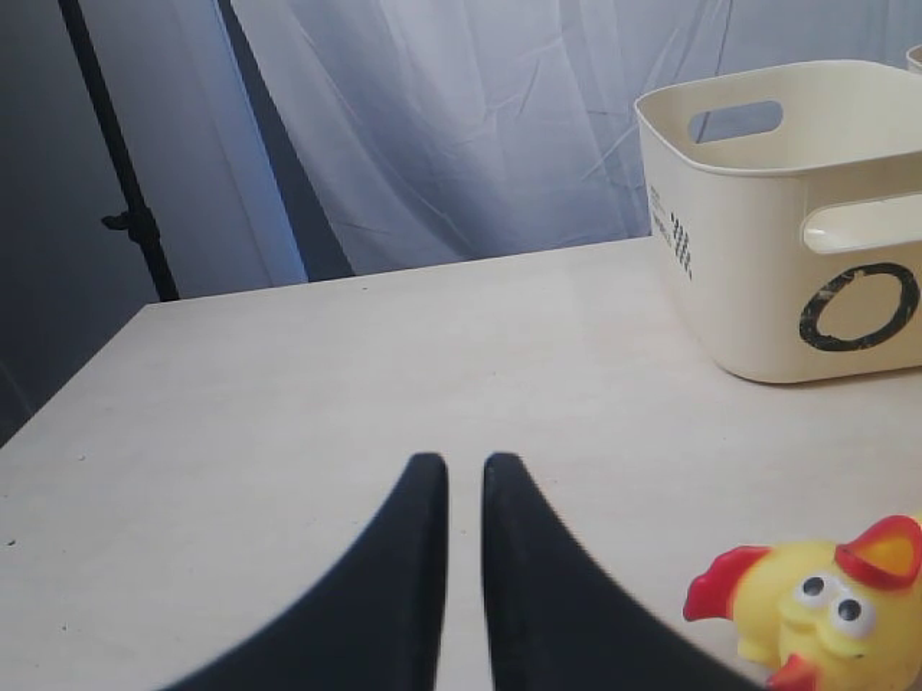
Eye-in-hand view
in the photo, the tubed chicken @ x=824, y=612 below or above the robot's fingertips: Below.
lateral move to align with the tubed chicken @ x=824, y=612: 12 centimetres right.
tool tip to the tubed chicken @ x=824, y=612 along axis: 8 centimetres.
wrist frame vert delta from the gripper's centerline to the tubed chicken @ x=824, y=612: 10 centimetres down.
